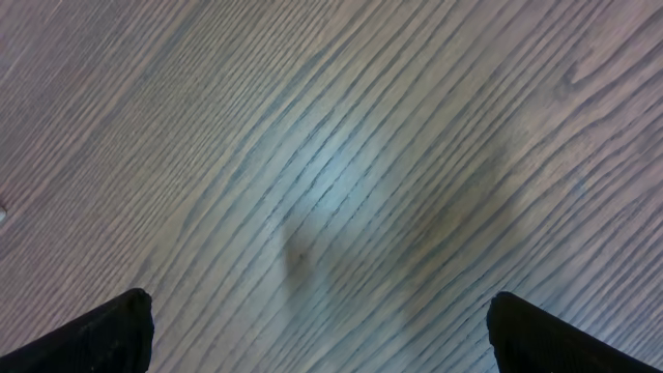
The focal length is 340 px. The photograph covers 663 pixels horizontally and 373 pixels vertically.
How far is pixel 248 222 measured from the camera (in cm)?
20.6

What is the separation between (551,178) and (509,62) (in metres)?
0.068

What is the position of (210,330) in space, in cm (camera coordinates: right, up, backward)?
(-7.3, -9.0, -20.8)

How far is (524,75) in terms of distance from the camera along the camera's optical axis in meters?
0.183

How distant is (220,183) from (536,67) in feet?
0.636

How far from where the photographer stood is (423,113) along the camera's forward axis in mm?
191

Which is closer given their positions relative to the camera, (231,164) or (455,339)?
(455,339)

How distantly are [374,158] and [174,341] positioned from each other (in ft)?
0.559

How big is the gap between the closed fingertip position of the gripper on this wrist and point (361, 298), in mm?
105

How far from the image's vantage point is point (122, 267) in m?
0.219

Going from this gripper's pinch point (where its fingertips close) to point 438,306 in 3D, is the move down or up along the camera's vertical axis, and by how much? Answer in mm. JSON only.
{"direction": "down", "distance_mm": 33}

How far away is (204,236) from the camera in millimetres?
211

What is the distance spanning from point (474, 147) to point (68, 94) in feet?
0.879

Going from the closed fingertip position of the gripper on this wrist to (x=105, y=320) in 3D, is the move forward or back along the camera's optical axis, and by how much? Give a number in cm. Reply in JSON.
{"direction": "back", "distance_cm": 2.1}

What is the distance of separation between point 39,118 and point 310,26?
0.200m

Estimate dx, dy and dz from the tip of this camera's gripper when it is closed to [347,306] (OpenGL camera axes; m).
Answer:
(0.011, -0.035, -0.100)

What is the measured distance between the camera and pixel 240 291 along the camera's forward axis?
206mm

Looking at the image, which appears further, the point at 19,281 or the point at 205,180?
the point at 19,281

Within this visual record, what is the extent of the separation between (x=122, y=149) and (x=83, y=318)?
179 mm

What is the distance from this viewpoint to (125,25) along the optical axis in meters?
0.224

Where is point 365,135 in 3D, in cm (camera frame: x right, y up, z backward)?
(2.1, 2.9, -19.6)

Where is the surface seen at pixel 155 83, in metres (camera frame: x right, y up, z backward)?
(-0.113, 0.067, -0.219)

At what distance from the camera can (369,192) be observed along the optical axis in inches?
7.67

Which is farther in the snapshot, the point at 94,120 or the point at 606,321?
the point at 94,120

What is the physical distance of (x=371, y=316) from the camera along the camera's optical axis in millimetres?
193
